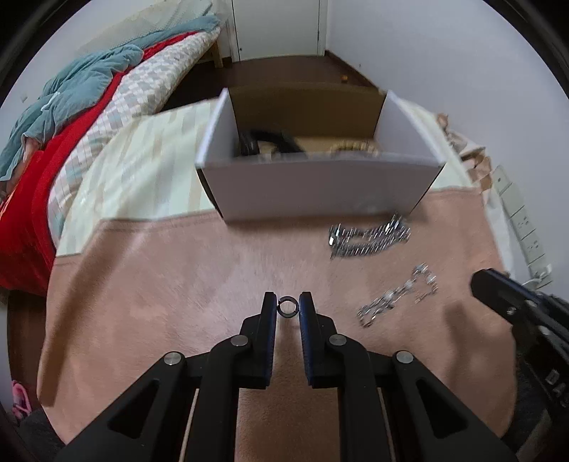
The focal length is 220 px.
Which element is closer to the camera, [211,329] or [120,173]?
[211,329]

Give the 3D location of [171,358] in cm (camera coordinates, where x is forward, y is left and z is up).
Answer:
(6.4, 4.2, -4.3)

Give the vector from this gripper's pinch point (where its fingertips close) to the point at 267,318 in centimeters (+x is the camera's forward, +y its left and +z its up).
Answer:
(-3.5, 0.8, -0.1)

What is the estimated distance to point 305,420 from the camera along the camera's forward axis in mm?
115

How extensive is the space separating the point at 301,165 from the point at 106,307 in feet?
0.695

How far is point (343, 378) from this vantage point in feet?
0.200

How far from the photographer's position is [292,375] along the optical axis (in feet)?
0.431

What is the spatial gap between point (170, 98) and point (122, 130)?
143.3 cm

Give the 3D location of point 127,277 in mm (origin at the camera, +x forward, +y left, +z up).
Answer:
(162, 148, -34)

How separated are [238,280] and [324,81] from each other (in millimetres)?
1633

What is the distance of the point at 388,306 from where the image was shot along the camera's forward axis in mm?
151

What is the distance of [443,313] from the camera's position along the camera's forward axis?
0.474 feet

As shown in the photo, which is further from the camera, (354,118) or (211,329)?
(354,118)

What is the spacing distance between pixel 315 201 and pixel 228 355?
129mm

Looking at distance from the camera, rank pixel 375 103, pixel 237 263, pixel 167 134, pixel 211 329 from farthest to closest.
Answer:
pixel 167 134 → pixel 375 103 → pixel 237 263 → pixel 211 329

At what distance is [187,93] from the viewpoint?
123.5cm

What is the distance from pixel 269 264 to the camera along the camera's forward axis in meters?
0.170

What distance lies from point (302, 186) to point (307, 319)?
0.303 feet

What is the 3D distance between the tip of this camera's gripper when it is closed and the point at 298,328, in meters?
0.034

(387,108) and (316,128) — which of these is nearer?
(387,108)

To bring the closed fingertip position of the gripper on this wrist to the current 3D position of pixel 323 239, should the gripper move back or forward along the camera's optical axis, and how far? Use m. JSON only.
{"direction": "forward", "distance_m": 0.048}

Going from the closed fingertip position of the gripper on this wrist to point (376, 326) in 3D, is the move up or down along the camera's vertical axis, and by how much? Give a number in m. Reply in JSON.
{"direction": "down", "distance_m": 0.030}

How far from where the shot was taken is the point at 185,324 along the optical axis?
0.147 meters

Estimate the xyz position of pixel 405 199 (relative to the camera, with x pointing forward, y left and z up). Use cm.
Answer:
(16.8, -10.4, 3.6)

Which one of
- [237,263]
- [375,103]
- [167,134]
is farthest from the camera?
[167,134]

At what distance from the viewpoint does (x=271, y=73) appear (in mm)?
1339

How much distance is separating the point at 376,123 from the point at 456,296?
210 millimetres
